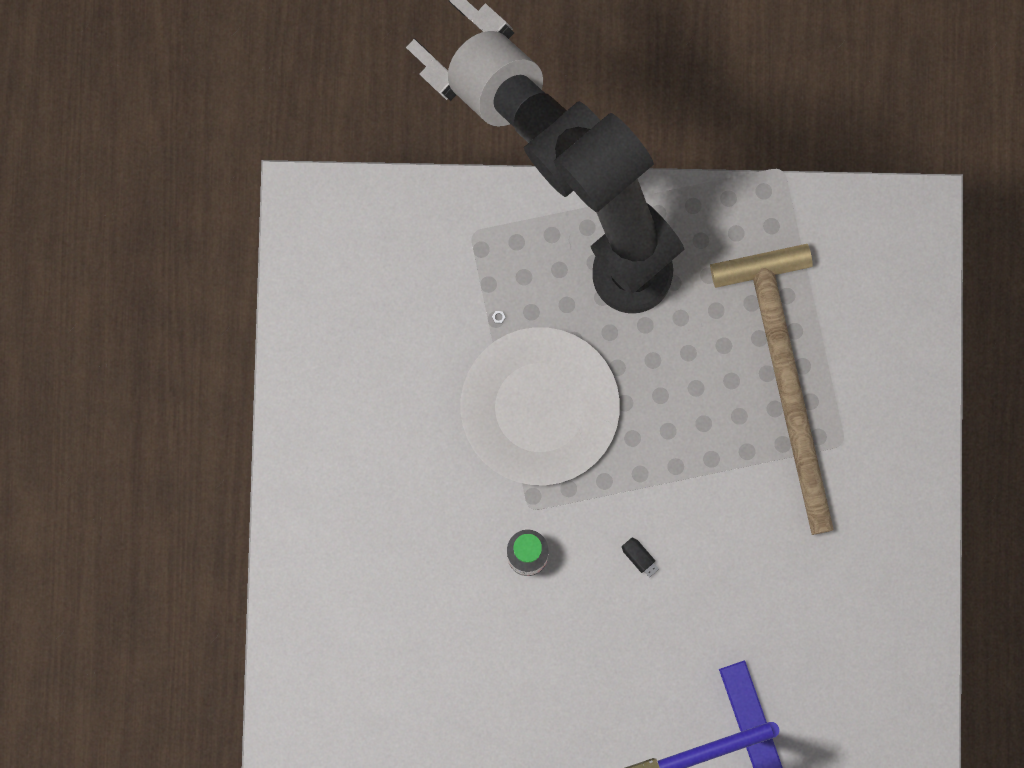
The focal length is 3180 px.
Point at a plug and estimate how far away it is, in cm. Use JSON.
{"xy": [639, 557], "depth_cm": 348.3}
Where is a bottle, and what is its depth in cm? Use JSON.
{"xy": [527, 552], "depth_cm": 338.3}
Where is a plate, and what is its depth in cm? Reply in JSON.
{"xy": [540, 406], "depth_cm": 351.0}
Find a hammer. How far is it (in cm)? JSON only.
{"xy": [784, 364], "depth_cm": 349.4}
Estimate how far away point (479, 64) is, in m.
3.316
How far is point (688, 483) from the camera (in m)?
3.504
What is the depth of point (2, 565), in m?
4.279
